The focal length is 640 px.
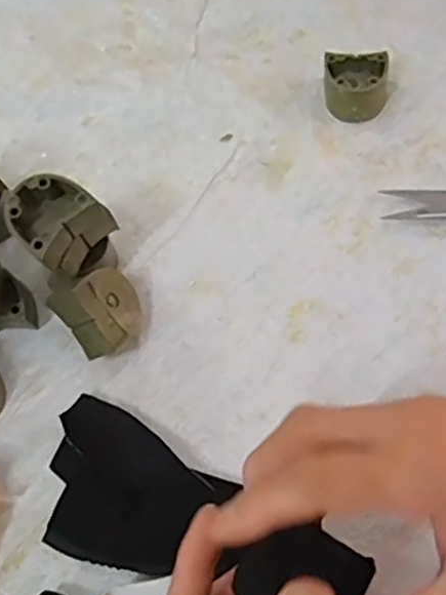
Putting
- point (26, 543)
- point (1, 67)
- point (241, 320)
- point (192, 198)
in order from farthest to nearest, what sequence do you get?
point (1, 67) → point (192, 198) → point (241, 320) → point (26, 543)

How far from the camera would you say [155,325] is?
41.4 centimetres

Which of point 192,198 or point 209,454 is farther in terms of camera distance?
point 192,198

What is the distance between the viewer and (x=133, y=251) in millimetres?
439

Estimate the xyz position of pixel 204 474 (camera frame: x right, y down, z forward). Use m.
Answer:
(-0.010, 0.100, 0.361)

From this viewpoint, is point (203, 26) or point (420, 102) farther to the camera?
point (203, 26)

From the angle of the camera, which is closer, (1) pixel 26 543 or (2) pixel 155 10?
(1) pixel 26 543

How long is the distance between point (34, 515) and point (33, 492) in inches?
0.50

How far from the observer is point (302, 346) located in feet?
1.292

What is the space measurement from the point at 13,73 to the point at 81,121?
0.225 feet

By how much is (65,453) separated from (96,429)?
0.078ft

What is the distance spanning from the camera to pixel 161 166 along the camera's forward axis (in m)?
0.462

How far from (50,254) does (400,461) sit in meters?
0.234

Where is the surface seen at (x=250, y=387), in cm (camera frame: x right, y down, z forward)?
(1.7, 5.5, 38.9)

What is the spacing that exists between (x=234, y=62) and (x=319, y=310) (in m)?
0.210

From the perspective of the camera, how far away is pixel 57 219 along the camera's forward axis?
36.7 centimetres

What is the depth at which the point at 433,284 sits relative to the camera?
15.64 inches

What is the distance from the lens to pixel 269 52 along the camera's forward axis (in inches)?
19.53

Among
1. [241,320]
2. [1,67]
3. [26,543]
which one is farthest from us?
[1,67]

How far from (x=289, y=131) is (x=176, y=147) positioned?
0.080 m

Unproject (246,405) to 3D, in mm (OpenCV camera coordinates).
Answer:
(15, 65, 384)

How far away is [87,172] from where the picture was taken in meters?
0.467

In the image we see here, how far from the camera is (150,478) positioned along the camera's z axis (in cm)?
36.0
